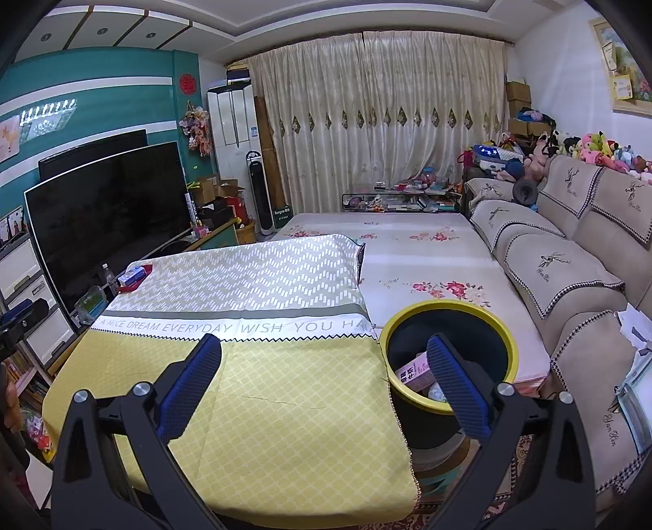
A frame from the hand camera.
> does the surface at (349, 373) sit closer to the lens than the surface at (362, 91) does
yes
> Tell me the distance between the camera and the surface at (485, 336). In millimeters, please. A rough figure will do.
The distance between the lens and the surface at (485, 336) is 378 millimeters.
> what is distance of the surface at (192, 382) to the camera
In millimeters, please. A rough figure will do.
The surface at (192, 382) has a depth from the camera of 78 millimeters.
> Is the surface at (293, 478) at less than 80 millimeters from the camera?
no
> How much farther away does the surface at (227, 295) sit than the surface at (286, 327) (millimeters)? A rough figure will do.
The difference in camera distance, the surface at (227, 295) minus the surface at (286, 327), is 94 millimeters.
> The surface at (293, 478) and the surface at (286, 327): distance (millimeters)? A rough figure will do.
Measured point to point, the surface at (293, 478) and the surface at (286, 327) are 221 millimeters apart.
